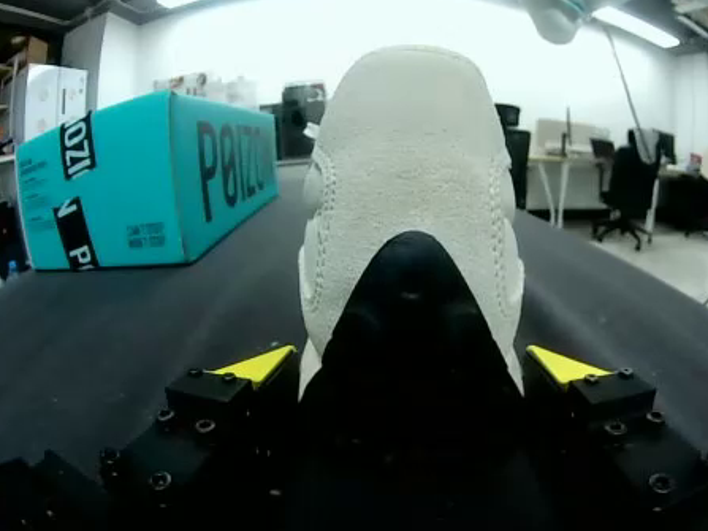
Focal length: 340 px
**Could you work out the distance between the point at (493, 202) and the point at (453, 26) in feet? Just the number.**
11.4

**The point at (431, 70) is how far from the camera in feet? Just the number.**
0.3

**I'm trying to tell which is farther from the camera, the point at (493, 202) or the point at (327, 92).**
point at (327, 92)

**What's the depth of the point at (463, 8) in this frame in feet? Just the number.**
8.1

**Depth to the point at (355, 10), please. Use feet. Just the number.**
8.2

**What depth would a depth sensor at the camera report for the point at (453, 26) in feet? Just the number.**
8.3

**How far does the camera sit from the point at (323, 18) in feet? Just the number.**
8.4

